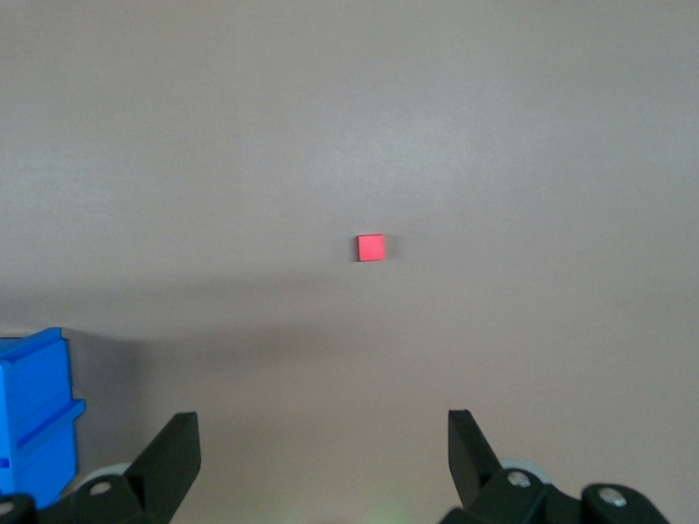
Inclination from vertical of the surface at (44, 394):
6 deg
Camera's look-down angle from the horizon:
82 deg
